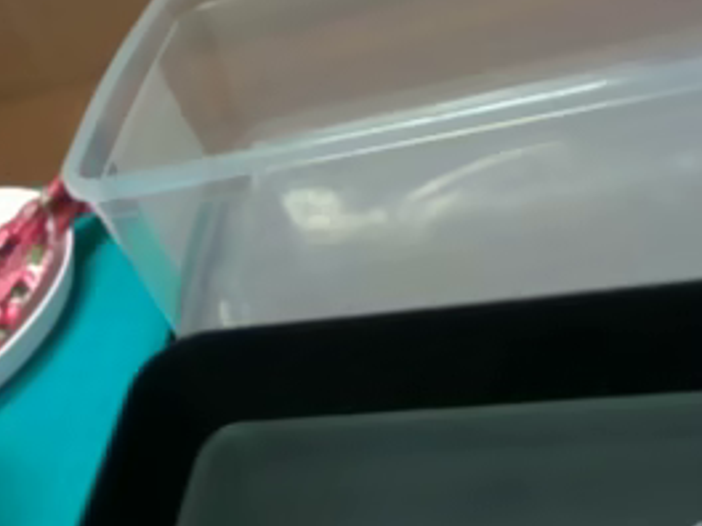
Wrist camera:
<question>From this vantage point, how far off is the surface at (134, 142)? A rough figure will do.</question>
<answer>342 mm</answer>
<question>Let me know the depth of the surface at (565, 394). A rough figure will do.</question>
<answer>296 mm</answer>
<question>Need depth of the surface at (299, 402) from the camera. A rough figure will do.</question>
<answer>315 mm</answer>
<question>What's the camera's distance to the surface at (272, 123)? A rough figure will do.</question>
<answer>460 mm</answer>
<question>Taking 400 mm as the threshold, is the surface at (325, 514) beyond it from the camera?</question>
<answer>no</answer>
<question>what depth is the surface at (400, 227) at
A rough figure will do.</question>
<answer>299 mm</answer>
